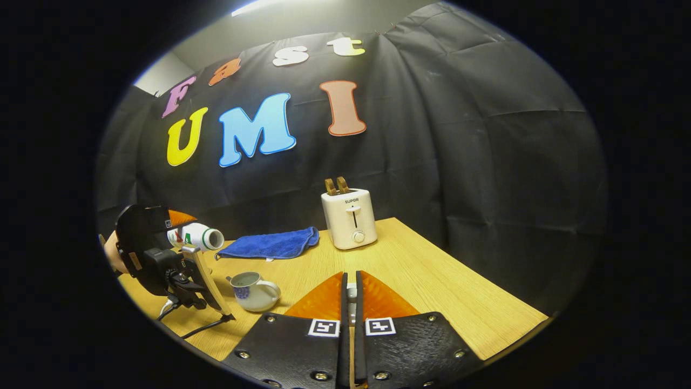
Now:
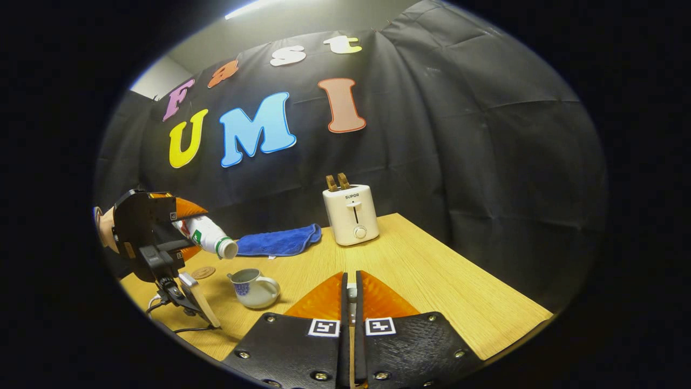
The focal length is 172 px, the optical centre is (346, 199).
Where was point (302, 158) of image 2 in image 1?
[301, 160]
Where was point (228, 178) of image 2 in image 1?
[225, 178]
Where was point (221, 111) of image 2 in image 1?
[221, 109]
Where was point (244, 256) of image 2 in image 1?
[241, 257]
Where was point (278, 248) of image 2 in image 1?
[276, 250]
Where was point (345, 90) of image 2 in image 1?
[347, 93]
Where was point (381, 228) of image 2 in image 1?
[379, 233]
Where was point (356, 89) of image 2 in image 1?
[357, 93]
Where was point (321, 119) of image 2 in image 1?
[321, 121]
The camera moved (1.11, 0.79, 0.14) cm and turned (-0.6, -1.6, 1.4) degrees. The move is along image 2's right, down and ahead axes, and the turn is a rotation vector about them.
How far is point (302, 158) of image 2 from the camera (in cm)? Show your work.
Match in image 1: (301, 160)
Lens distortion: too large to triangulate
Depth by eye ≈ 65.1 cm
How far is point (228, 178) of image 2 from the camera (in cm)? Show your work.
Match in image 1: (225, 178)
Lens distortion: too large to triangulate
Depth by eye ≈ 61.7 cm
